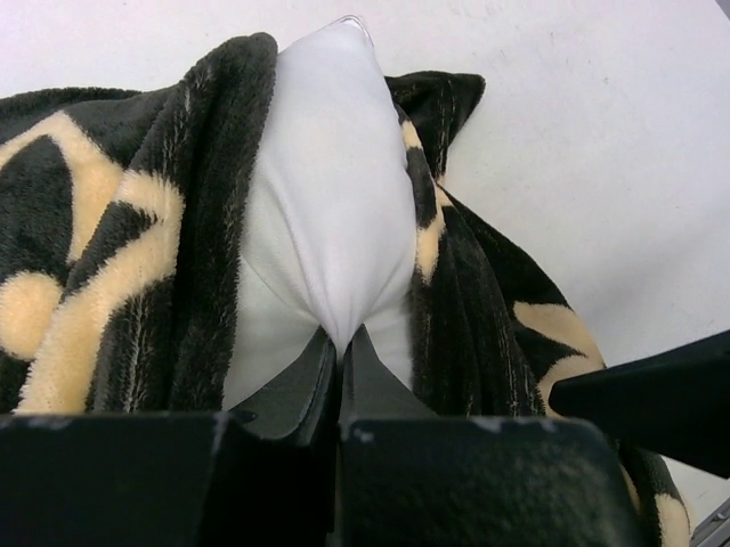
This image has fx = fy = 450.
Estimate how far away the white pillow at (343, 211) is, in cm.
16.3
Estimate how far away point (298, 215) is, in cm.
14.5
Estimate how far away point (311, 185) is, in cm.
15.0
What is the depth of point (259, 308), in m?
0.15
